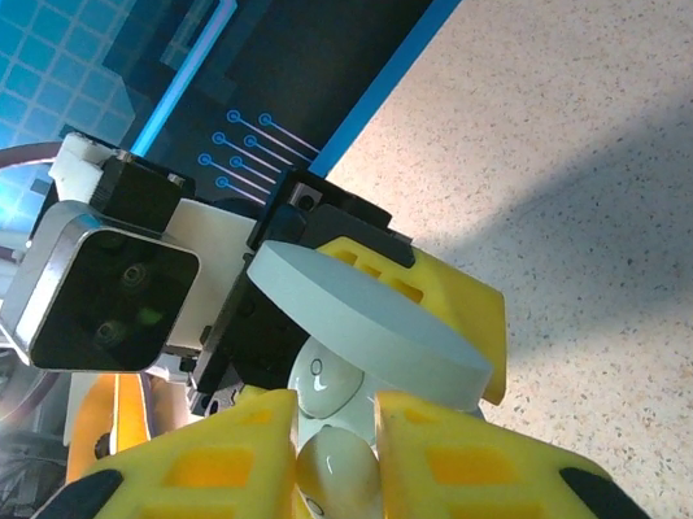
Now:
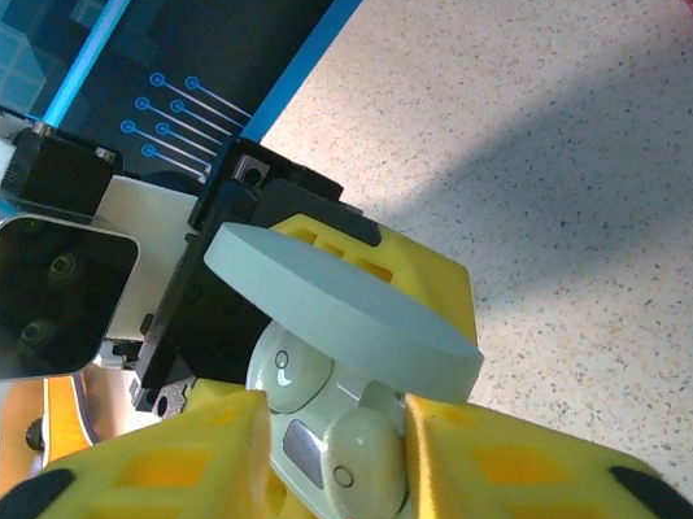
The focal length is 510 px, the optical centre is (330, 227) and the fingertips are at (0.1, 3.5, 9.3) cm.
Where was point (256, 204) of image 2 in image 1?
[305, 227]
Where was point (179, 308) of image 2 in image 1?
[233, 320]
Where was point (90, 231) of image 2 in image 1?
[159, 245]
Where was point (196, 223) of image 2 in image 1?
[253, 244]
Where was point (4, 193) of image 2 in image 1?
[91, 210]
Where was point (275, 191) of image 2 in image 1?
[323, 215]
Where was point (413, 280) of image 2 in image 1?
[442, 301]
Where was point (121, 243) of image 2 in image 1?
[184, 257]
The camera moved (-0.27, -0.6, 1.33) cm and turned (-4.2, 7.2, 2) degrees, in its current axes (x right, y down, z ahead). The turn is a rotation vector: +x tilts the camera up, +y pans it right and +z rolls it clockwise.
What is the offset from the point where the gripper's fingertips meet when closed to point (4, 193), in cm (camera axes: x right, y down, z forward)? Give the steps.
Match in image 1: (91, 210)
Lens distortion: too large to triangulate
Depth by eye ≈ 11.7 cm
Right of the camera = (x − centre x) × depth / focal length = (4 − 330) × 11.7 / 510 = -7.5 cm
Down from the camera = (y − centre y) × depth / focal length = (193 − 227) × 11.7 / 510 = -0.8 cm
Offset = (right, down, depth) − fingertips = (-7.5, -0.8, 11.7) − (0.1, 3.5, 9.3) = (-7.6, -4.3, 2.4) cm
Between the fingers? no
